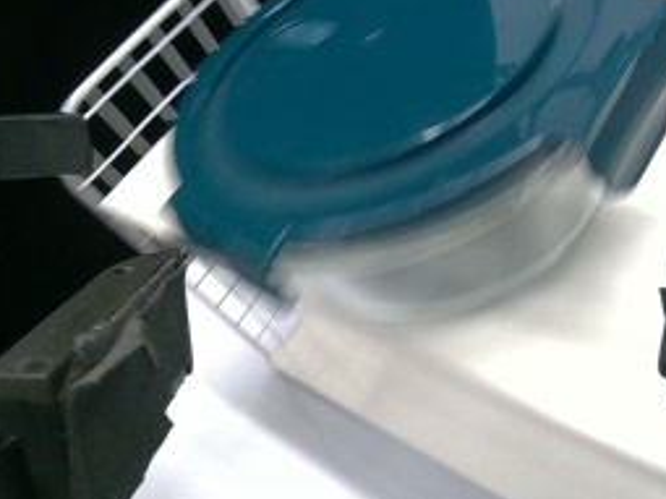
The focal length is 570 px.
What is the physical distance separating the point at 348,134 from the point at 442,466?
0.887 ft

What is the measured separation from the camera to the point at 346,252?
137 mm

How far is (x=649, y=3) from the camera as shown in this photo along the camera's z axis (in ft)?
0.442

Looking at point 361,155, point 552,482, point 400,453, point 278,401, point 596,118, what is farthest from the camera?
point 278,401

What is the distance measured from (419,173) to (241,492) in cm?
34.6

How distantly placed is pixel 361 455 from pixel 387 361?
0.066 m

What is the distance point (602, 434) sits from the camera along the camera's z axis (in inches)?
12.17

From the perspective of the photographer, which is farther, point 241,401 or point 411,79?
point 241,401

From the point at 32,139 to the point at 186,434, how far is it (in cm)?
30.3

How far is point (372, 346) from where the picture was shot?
41.6 centimetres

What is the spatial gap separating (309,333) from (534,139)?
1.123 ft

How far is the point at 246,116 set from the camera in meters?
0.186

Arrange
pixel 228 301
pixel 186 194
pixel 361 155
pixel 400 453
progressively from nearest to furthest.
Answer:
pixel 361 155, pixel 186 194, pixel 400 453, pixel 228 301

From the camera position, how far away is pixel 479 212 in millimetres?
130

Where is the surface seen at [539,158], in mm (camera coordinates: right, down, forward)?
(46, -20, 124)

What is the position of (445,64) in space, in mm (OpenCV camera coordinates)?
(32, -52, 158)

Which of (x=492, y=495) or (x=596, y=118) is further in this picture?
(x=492, y=495)

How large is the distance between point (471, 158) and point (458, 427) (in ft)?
0.857

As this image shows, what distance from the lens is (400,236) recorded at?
0.436 ft

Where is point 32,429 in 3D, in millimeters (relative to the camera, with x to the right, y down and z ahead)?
(-34, 21, 68)

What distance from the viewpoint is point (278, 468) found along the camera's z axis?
0.409 meters

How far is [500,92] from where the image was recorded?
14.0cm
